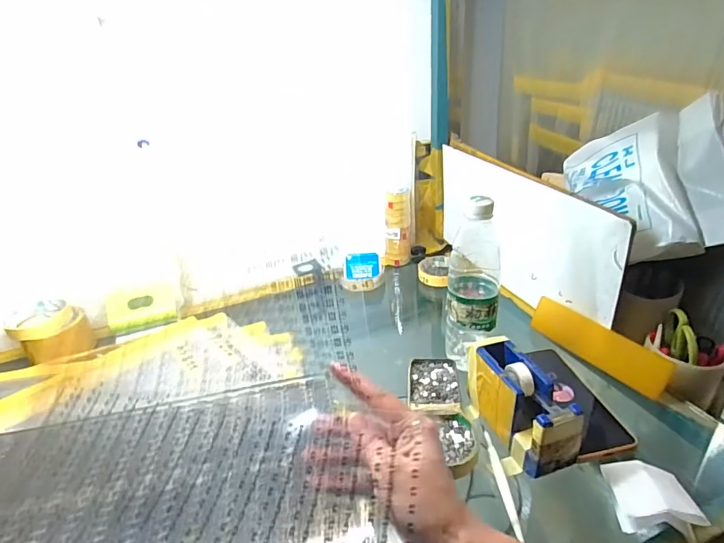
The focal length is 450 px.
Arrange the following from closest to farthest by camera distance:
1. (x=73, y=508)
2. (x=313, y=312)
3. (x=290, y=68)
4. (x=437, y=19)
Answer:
1. (x=313, y=312)
2. (x=73, y=508)
3. (x=437, y=19)
4. (x=290, y=68)

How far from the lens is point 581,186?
631 millimetres

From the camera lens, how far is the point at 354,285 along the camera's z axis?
2.619 feet

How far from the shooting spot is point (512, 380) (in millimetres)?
453

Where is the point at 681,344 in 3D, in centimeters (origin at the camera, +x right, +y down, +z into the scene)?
(39.2, 9.0, 54.9)

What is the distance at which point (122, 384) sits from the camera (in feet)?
2.27

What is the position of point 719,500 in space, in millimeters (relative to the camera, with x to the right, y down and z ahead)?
(337, 217, 422)

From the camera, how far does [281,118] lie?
0.98 m

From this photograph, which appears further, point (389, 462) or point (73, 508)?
point (73, 508)

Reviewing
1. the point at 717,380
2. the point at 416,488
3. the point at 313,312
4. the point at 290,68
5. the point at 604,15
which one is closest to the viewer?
the point at 416,488

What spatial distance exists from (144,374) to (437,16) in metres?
0.76

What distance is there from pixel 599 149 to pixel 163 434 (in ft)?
2.13

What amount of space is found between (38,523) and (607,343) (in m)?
0.65

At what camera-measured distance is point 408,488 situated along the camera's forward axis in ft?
0.92

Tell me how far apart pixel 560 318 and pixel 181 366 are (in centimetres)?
54.8

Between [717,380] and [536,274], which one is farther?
[536,274]

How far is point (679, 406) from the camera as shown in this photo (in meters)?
0.52

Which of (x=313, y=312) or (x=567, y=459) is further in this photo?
(x=567, y=459)

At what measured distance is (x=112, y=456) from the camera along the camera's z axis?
0.42 metres

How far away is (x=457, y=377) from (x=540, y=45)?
2.030ft

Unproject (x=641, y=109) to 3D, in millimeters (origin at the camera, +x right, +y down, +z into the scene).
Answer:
(383, -222, 613)

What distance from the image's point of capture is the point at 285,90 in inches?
37.37

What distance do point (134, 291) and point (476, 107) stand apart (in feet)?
2.68
